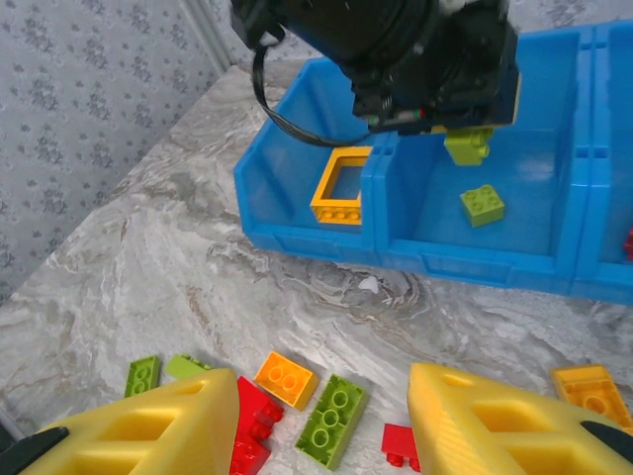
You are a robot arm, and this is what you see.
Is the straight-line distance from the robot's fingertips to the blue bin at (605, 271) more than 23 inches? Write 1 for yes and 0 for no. 0
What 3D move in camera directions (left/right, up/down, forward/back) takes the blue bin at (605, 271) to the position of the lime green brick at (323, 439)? 7.7 inches to the left, then 5.4 inches down, then 1.5 inches forward
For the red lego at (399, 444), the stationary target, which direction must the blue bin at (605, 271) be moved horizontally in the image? Left
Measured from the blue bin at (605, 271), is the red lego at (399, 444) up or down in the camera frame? Down
